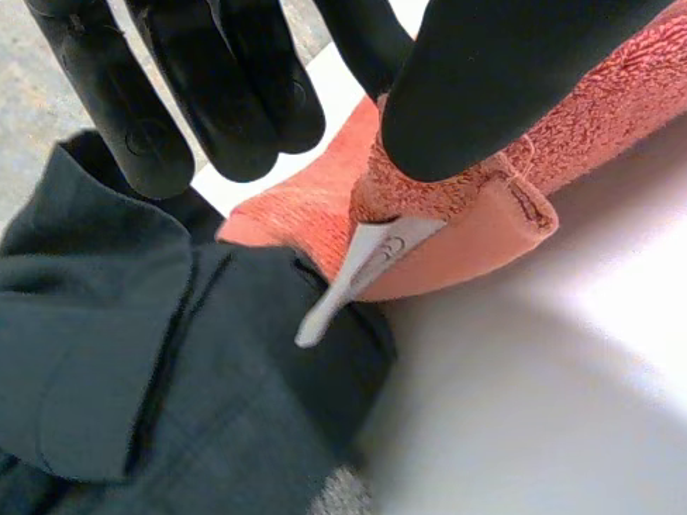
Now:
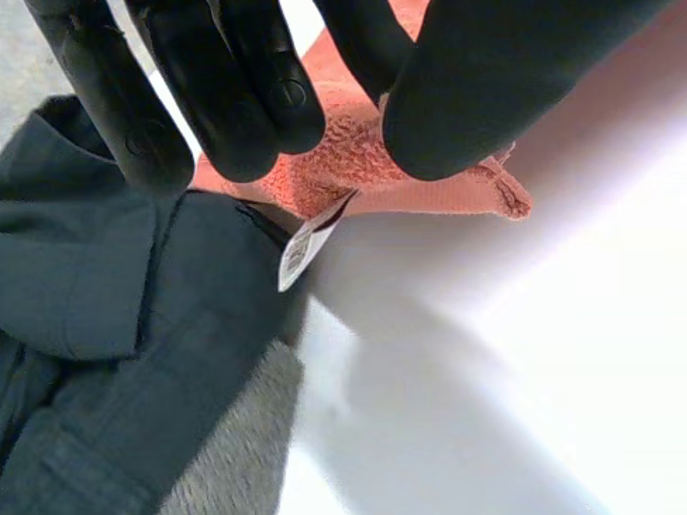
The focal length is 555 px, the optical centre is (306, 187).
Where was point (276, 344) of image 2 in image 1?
[343, 475]
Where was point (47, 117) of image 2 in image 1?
[73, 152]
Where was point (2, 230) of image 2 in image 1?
[23, 289]
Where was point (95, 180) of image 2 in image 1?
[128, 229]
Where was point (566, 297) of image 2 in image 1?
out of view
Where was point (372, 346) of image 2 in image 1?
[499, 493]
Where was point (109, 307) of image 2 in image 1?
[99, 402]
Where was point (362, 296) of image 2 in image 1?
[480, 401]
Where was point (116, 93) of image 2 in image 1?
on the gripper
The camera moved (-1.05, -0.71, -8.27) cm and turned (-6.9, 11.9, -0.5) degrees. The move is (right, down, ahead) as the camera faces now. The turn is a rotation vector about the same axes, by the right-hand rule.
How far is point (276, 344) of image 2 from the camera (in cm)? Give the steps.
Match in image 1: (343, 475)
Lens distortion: small
Without the rotation = (343, 475) rotated by (6.9, -11.9, 0.5) degrees = (226, 396)
Disparity in y = 396 − 344 = 52 px
Pixels from centre = 396 − 187 = 209 px
Depth = (focal length × move down − pixels from centre × move ahead) ÷ disparity = (555 × (-0.71) − 209 × (-8.27)) ÷ 52 = (-394.05 − (-1728.43)) ÷ 52 = 1334.38 ÷ 52 = 25.7 cm
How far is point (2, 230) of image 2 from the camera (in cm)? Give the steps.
Match in image 1: (23, 289)
Lens distortion: small
Without the rotation = (23, 289) rotated by (6.9, -11.9, 0.5) degrees = (-137, 227)
Disparity in x = -137 − 2 = -139 px
Pixels from centre = -137 − 306 = -443 px
Depth = (focal length × move right − pixels from centre × move ahead) ÷ disparity = (555 × (-1.05) − (-443) × (-8.27)) ÷ (-139) = (-582.75 − 3663.61) ÷ (-139) = -4246.36 ÷ (-139) = 30.5 cm
